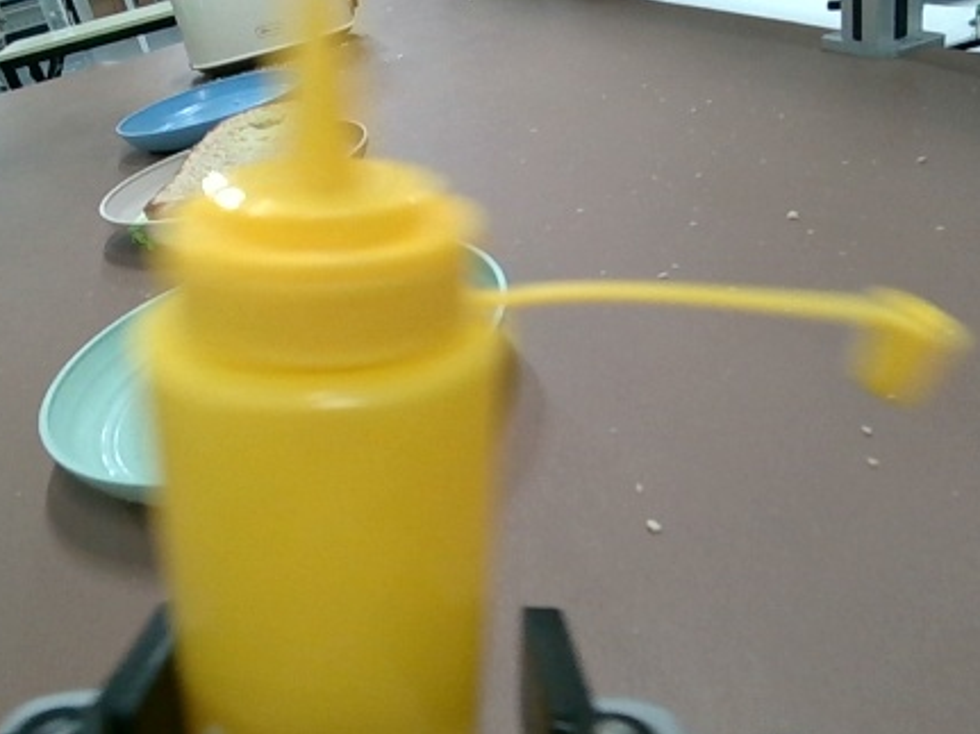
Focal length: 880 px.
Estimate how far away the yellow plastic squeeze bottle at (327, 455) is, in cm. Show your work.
Actual span ≈ 4.2 cm
Opposite edges: (164, 455), (494, 455)
Span in the image = 494 - 164 = 330 px
Distance = focal length × actual span / span in the image = 880 × 4.2 / 330 = 11.2 cm
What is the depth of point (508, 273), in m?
0.434
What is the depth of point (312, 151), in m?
0.106
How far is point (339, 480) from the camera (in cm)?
10.4
